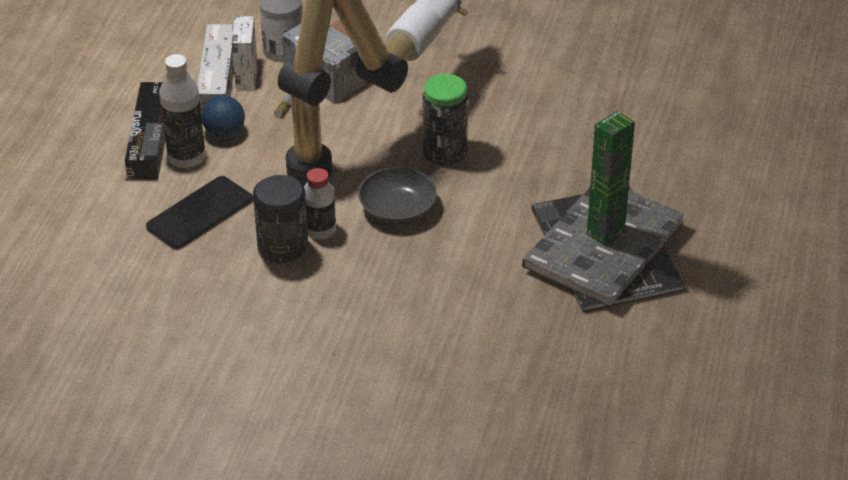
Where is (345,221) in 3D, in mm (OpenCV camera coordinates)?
(-116, -27, 2798)

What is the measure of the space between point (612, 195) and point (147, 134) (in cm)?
72.7

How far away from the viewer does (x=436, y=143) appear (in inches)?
112.48

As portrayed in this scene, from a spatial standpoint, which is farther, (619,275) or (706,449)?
(619,275)

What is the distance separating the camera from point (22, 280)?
2.710 metres

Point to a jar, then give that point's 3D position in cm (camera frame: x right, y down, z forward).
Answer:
(445, 119), at (3.2, -17.9, 282.2)

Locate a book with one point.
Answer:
(598, 261)

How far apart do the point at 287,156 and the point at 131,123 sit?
0.281 m

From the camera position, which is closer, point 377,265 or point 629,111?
point 377,265

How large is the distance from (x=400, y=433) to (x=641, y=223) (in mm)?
513

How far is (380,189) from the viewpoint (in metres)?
2.838

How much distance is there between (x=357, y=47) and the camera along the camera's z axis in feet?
9.086

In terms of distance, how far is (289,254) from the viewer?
8.926ft

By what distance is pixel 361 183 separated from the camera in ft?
9.244

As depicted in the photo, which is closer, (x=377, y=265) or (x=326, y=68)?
(x=377, y=265)

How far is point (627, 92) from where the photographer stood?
9.903ft

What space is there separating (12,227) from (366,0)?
2.487 ft

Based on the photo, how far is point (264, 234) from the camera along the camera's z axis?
8.862 ft

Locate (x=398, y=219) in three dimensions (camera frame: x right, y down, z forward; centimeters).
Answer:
(-3.7, -3.0, 276.1)
